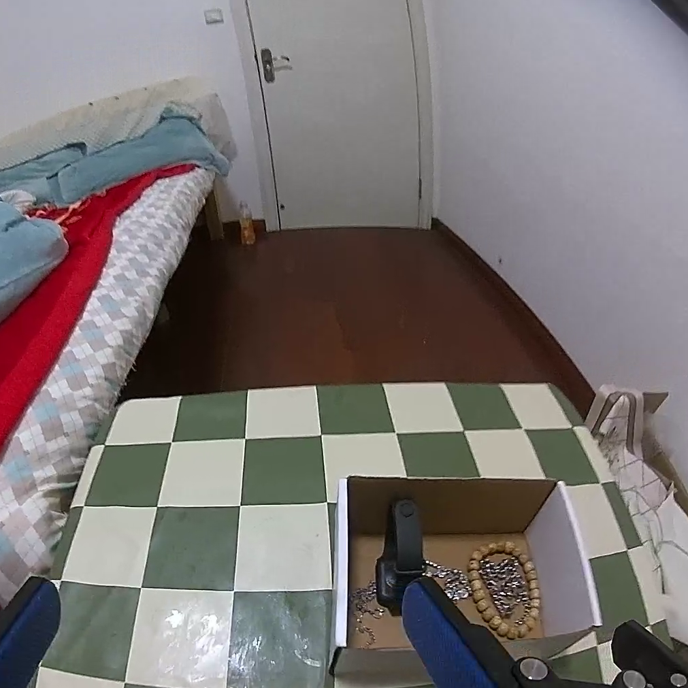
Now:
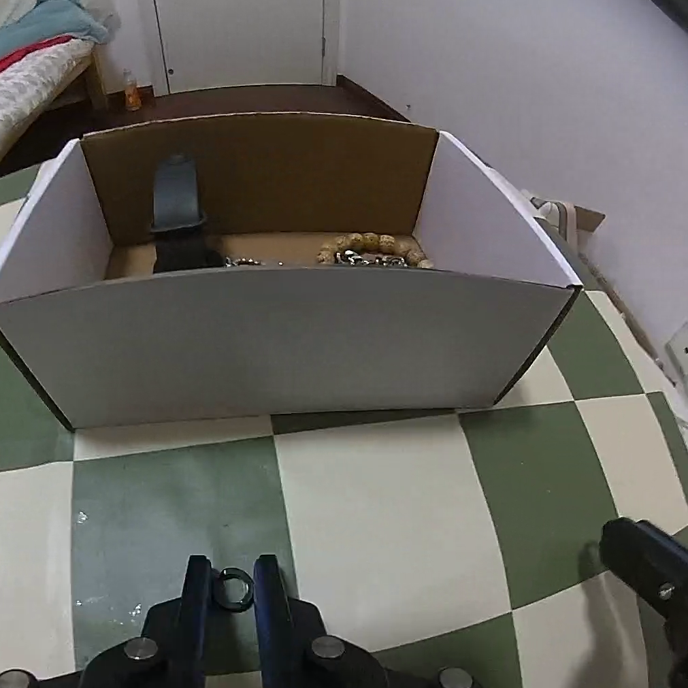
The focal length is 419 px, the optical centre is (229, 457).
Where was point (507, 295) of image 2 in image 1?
[562, 637]
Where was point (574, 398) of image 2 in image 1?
[597, 644]
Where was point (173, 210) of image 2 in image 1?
[408, 552]
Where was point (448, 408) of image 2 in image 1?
hidden
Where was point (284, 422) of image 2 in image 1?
hidden
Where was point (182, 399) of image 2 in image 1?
[402, 670]
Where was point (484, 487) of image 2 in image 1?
out of view
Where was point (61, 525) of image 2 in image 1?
out of view
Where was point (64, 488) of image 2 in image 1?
out of view
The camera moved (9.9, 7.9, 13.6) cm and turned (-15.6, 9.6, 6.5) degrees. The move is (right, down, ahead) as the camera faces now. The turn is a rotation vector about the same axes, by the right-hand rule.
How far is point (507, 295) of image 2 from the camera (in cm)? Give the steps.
Same point in image 1: (562, 637)
Lens distortion: too large to triangulate
Depth by eye ~ 9.3 cm
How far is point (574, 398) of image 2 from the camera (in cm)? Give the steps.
Same point in image 1: (597, 644)
Lens distortion: too large to triangulate
Depth by eye ~ 15.0 cm
